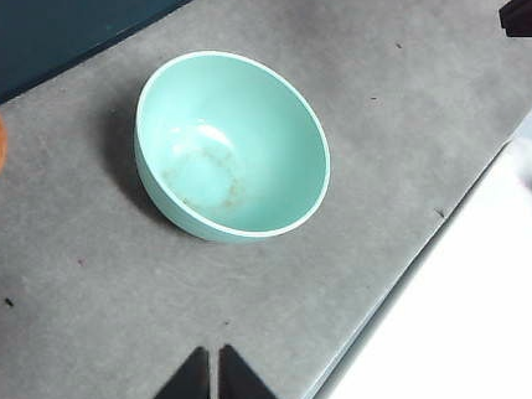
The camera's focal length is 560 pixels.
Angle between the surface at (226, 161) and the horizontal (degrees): 12°
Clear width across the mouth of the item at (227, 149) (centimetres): 11.4cm
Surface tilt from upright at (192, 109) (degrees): 23°
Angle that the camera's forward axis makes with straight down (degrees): 37°
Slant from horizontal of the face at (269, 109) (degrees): 63°
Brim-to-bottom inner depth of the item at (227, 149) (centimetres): 5.0cm
